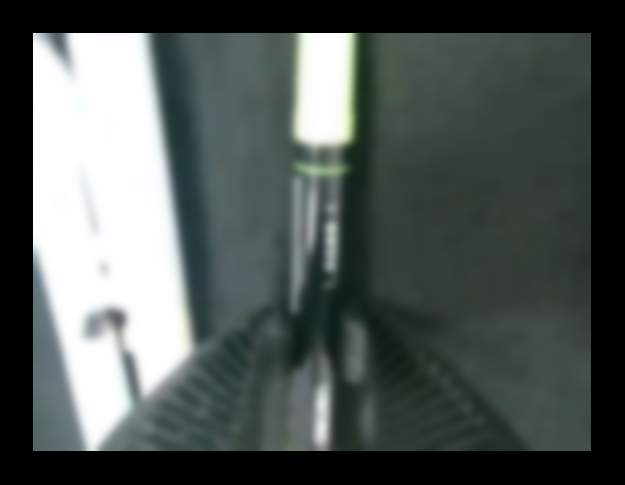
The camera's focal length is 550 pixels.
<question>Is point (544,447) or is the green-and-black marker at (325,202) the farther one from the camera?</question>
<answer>point (544,447)</answer>
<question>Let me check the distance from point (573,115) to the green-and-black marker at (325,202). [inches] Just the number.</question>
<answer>2.0</answer>
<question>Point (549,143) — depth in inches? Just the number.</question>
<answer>4.1</answer>
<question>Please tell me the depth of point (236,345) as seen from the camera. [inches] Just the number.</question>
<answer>4.4</answer>
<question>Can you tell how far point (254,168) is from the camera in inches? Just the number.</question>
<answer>4.5</answer>
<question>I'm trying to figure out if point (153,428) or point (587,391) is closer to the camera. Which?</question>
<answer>point (153,428)</answer>
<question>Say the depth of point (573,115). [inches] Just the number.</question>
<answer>4.0</answer>
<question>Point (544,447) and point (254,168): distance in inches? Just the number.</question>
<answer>3.8</answer>
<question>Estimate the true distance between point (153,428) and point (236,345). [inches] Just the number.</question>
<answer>0.9</answer>
